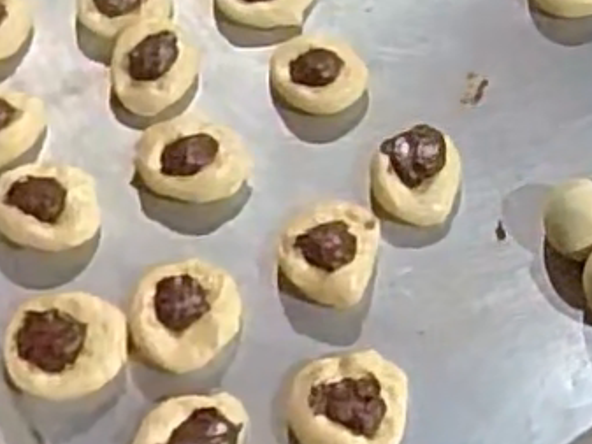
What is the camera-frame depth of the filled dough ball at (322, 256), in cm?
53.6
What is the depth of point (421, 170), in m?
0.552
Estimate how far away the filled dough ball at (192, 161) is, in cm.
56.7
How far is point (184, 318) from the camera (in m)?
0.509
